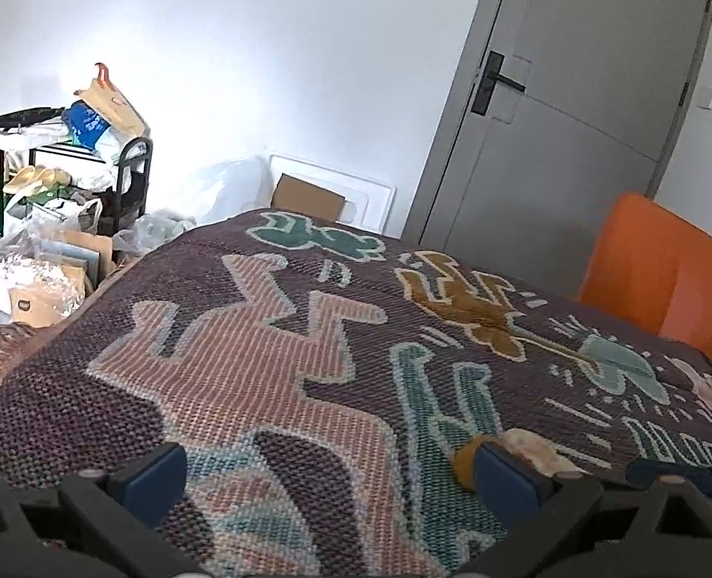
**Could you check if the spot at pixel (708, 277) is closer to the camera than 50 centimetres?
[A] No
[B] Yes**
A

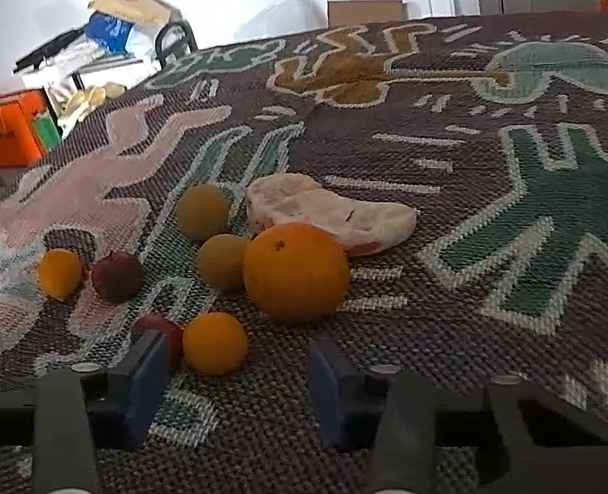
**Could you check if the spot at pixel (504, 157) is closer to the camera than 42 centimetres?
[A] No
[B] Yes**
B

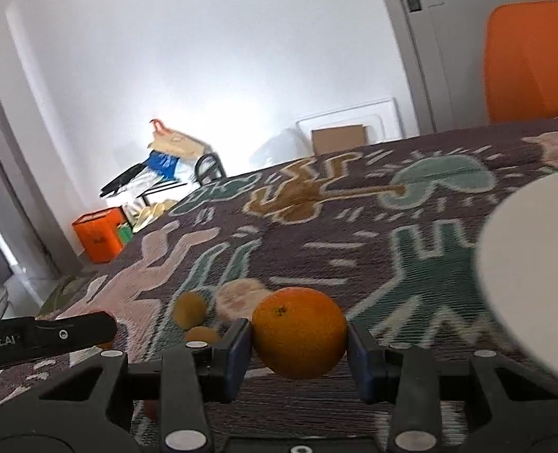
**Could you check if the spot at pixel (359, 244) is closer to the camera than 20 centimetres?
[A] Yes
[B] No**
B

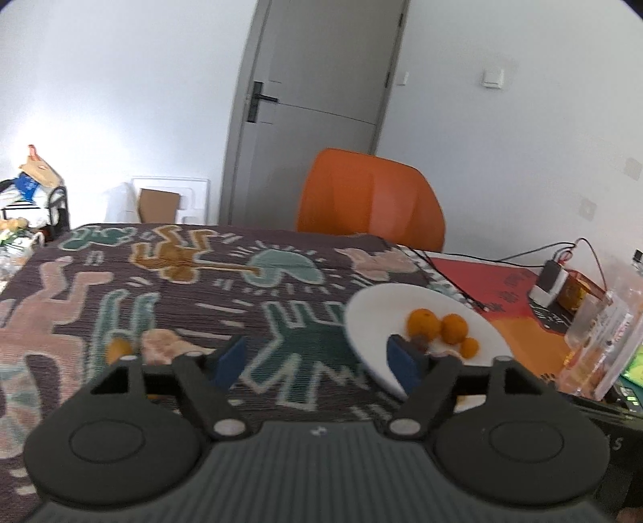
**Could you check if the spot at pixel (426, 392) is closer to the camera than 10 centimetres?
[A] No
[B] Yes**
B

